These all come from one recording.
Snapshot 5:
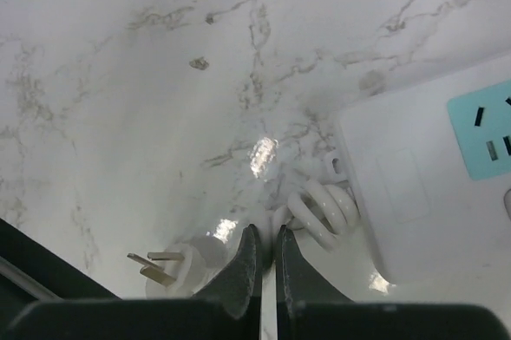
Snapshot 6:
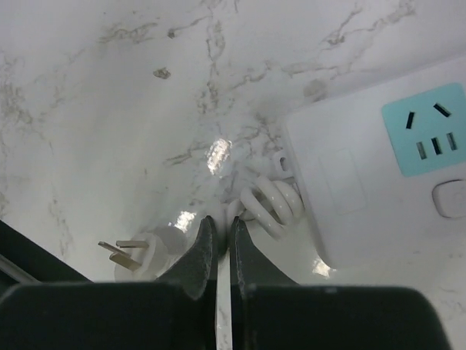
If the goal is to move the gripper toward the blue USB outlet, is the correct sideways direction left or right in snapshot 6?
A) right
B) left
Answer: A
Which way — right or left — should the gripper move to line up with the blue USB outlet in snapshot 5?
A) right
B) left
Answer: A
